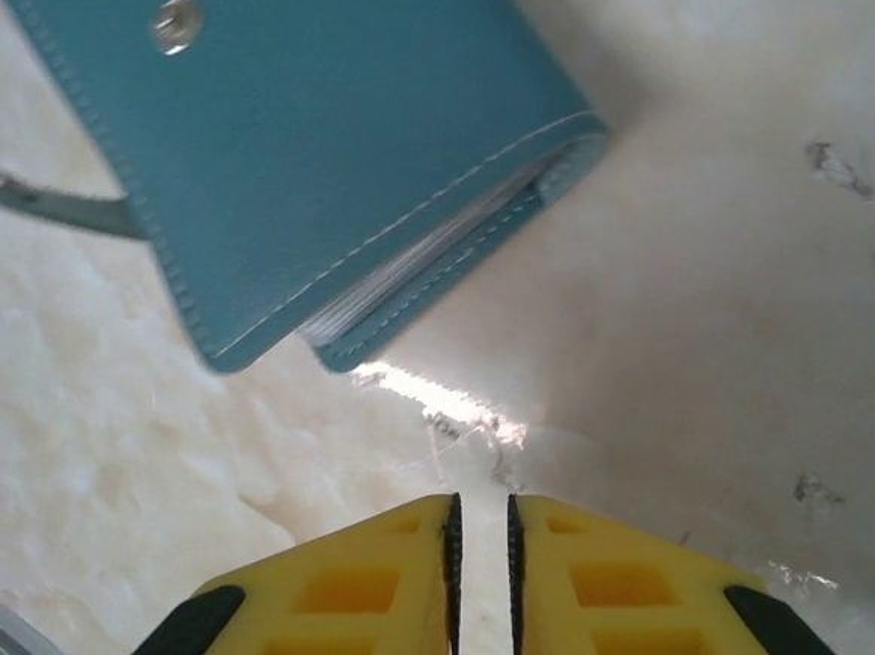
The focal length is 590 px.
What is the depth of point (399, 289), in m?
0.117
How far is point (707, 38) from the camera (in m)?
0.098
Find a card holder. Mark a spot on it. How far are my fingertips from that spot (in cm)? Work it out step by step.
Where the fingertips would meet: at (486, 523), depth: about 9.3 cm
Card holder: at (347, 128), depth: about 8.9 cm
Ahead = object depth - fingertip depth = 8.9 - 9.3 = -0.4 cm
Right of the fingertips: about -2.1 cm
Down from the fingertips: about -6.1 cm
Straight-line distance = sqrt(ahead^2 + right^2 + down^2) = sqrt((-0.4)^2 + (-2.1)^2 + (-6.1)^2) = 6.5 cm
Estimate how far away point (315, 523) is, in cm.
14.1
